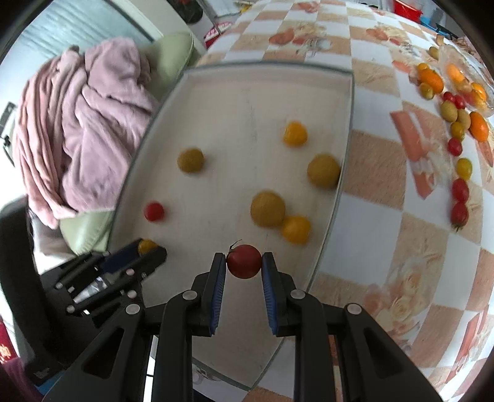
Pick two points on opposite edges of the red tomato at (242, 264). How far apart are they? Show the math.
Physical span ≈ 2.3 cm
Endpoints: (238, 278), (249, 244)
Span in pixels = √((249 − 238)² + (278 − 244)²) = 36 px
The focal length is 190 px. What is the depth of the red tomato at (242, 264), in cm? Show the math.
Distance = focal length × physical span / span in pixels = 190 × 2.3 / 36 = 12.1 cm
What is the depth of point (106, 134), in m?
0.37
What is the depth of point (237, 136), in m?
0.18
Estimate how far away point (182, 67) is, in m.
0.54
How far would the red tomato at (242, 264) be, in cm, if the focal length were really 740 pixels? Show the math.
Distance = focal length × physical span / span in pixels = 740 × 2.3 / 36 = 47.3 cm
